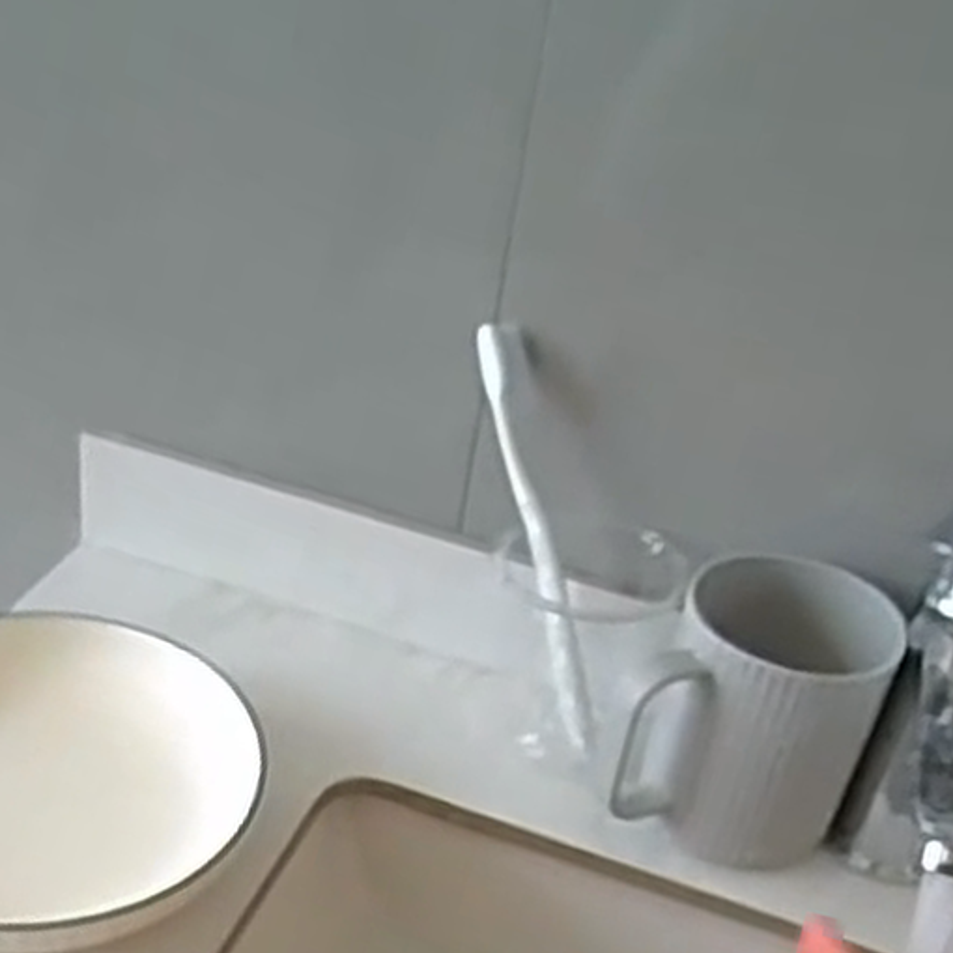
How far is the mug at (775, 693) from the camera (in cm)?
57.6
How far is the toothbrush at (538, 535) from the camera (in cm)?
59.4
